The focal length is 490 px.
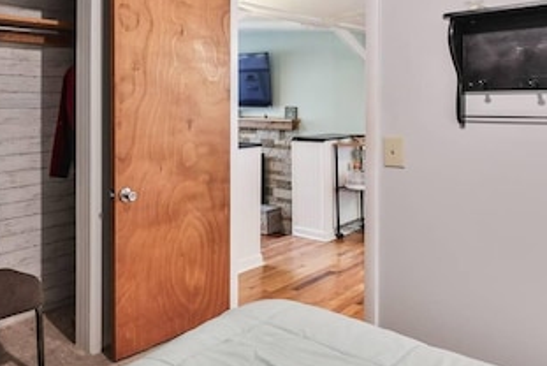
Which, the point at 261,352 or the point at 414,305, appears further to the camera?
the point at 414,305

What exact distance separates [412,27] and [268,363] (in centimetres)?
153

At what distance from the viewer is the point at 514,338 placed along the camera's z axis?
2.18 m

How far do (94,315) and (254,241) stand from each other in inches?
75.2

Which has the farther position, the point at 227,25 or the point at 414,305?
the point at 227,25

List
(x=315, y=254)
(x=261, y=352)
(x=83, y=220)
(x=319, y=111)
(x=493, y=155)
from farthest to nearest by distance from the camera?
(x=319, y=111), (x=315, y=254), (x=83, y=220), (x=493, y=155), (x=261, y=352)

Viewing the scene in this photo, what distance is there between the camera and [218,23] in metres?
2.80

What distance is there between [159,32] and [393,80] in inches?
45.7

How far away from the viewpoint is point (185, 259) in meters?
2.81

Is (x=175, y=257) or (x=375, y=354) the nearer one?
(x=375, y=354)

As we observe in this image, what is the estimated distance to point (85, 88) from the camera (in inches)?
94.5

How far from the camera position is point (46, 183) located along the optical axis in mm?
2890

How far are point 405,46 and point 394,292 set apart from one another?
1078mm

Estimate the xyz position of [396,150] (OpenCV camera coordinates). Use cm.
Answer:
(51, -16, 234)

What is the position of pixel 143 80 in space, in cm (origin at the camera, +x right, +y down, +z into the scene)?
(-67, -53, 243)

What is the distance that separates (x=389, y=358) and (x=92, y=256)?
1.63 metres

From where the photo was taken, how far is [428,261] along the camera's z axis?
2333mm

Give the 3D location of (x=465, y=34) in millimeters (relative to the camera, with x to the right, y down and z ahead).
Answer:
(733, -603, 2120)

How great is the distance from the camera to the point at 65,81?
2642mm

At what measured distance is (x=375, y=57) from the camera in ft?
7.61

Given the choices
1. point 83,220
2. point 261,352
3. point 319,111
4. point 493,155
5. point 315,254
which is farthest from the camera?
point 319,111

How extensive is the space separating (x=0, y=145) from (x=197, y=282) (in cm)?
139

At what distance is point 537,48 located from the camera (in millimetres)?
2000
